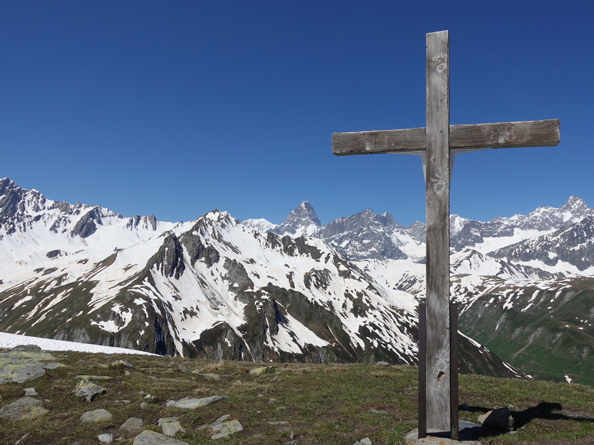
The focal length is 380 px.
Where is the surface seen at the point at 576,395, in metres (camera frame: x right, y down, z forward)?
(12.78, 7.90, 17.19)

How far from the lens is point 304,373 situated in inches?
916

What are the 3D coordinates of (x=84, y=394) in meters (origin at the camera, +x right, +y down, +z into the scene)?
(-9.57, 7.76, 17.41)

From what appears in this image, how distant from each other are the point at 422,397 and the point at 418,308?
111 inches

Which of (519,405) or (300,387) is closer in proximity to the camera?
(519,405)

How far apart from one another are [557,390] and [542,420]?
7.84m

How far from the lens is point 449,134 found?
9.31 m

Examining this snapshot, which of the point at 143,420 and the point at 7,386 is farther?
the point at 7,386

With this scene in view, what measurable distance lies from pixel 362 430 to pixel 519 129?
9.52 metres

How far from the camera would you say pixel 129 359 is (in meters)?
28.8

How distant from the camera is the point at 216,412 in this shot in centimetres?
1453

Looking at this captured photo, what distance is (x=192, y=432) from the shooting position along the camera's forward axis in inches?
484

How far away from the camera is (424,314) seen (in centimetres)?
891

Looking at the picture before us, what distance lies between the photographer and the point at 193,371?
24.5 metres

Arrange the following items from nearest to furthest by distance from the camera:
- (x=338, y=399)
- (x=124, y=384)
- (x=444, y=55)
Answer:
(x=444, y=55)
(x=338, y=399)
(x=124, y=384)

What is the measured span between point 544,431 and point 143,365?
961 inches

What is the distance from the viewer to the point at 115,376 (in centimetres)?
2143

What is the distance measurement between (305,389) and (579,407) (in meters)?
11.1

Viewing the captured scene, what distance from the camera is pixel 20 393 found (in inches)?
706

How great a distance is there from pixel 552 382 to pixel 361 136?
2074cm

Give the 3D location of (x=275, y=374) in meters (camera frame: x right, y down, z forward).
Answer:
(-1.27, 9.12, 22.94)

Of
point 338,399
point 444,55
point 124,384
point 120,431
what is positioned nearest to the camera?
point 444,55

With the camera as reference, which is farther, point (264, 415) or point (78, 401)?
point (78, 401)
